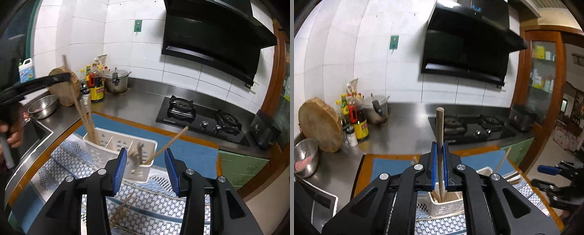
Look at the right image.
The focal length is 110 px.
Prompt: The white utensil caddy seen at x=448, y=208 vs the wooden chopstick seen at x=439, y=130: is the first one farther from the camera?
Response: Yes.

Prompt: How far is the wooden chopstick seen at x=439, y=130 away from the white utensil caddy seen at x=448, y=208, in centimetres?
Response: Roughly 24.7 centimetres.

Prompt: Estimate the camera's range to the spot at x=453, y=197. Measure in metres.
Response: Roughly 0.244 metres.

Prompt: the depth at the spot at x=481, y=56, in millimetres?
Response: Roughly 870 millimetres.

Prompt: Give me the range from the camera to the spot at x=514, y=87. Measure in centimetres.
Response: Roughly 121.6 centimetres.

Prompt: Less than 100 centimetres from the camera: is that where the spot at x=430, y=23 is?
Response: Yes.

